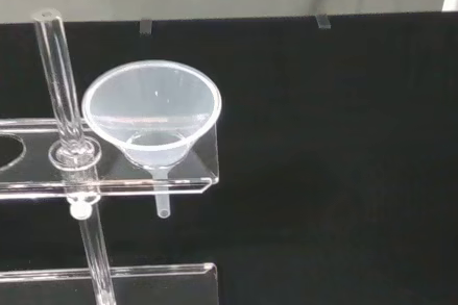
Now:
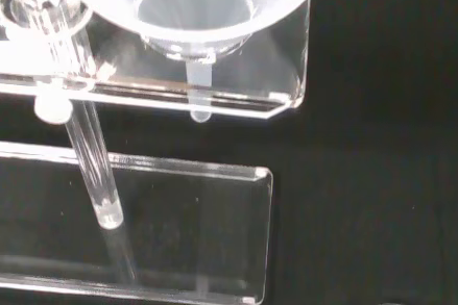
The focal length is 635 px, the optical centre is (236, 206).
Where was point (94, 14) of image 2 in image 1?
[101, 152]
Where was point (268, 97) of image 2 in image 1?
[200, 180]
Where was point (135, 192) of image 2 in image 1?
[123, 289]
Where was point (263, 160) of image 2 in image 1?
[208, 259]
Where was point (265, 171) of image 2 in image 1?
[211, 265]
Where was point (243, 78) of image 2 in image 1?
[184, 173]
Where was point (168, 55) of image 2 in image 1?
[143, 167]
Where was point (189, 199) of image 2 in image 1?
[160, 289]
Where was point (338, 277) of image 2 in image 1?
out of view
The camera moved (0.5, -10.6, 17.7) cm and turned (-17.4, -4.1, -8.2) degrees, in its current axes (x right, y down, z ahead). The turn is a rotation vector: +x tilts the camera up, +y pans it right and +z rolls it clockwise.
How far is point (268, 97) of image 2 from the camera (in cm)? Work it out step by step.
Same point in image 1: (200, 180)
Lens distortion: small
Corrected for the turn = (200, 180) rotated by (17.4, 4.1, 8.2) degrees = (264, -23)
Disparity in y = -23 − 97 = -120 px
Pixels from centre = -23 − 206 = -229 px
Depth = (focal length × move down − pixels from centre × move ahead) / disparity = (635 × (-10.6) − (-229) × 17.7) / (-120) = (-6731 − (-4053.3)) / (-120) = -2677.7 / (-120) = 22.3 cm
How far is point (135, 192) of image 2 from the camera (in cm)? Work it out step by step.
Same point in image 1: (123, 289)
Lens distortion: small
Corrected for the turn = (123, 289) rotated by (17.4, 4.1, 8.2) degrees = (172, 81)
Disparity in y = 81 − 192 = -111 px
Pixels from centre = 81 − 206 = -125 px
Depth = (focal length × move down − pixels from centre × move ahead) / disparity = (635 × (-10.6) − (-125) × 17.7) / (-111) = (-6731 − (-2212.5)) / (-111) = -4518.5 / (-111) = 40.7 cm
